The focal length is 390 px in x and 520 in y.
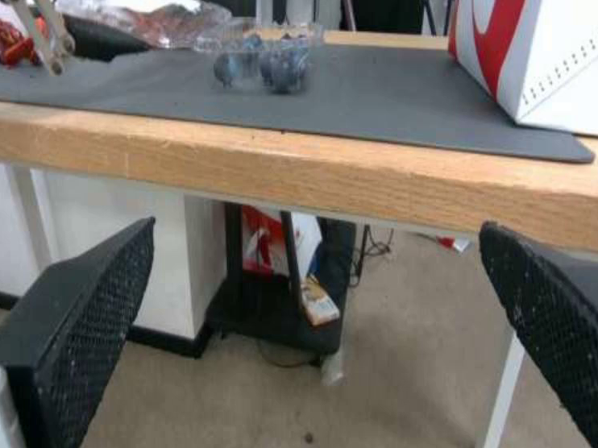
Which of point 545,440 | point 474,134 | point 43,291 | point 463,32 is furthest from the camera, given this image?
point 545,440

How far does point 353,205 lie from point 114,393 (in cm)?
113.4

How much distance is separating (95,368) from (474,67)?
35.7 centimetres

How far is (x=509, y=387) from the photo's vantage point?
89.4cm

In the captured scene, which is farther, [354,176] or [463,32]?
[463,32]

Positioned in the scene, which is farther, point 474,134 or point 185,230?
point 185,230

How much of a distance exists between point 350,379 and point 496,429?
0.40 meters

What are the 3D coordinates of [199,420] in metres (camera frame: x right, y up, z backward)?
(-0.270, -0.398, -1.057)

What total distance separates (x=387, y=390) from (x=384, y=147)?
105.8 centimetres

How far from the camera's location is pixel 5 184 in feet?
3.90

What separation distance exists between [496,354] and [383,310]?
37.4 centimetres

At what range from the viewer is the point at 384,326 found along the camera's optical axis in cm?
138.1

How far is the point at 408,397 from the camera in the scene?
1152 millimetres

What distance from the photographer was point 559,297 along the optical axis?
0.09m

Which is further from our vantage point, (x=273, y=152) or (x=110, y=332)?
(x=273, y=152)

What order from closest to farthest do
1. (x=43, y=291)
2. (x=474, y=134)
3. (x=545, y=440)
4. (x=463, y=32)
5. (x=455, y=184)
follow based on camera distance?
(x=43, y=291), (x=455, y=184), (x=474, y=134), (x=463, y=32), (x=545, y=440)

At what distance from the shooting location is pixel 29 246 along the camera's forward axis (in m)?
1.10

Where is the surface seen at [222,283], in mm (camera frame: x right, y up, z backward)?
(-274, -157, -1384)

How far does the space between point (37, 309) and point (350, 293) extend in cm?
145.8

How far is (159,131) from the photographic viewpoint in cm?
22.7

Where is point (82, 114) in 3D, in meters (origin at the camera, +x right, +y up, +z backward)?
(-0.147, 0.056, -0.258)

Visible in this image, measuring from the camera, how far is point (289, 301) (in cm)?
132.6

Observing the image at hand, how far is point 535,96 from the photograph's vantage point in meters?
0.23
